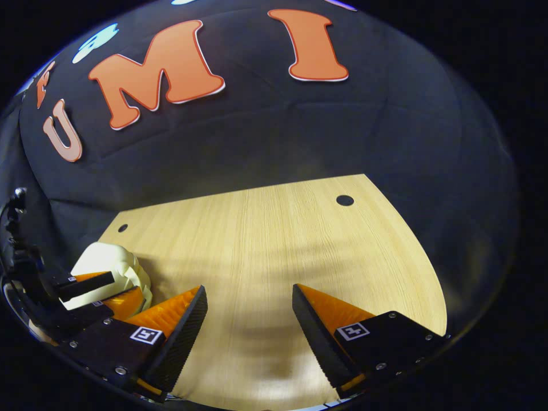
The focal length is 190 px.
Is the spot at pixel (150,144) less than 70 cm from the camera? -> Yes.
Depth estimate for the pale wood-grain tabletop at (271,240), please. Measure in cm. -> 47.0
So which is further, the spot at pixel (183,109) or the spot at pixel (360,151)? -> spot at pixel (360,151)
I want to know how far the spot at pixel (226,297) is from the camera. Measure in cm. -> 34.7
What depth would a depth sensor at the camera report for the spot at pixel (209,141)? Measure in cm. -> 45.9
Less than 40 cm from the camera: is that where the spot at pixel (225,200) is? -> No.
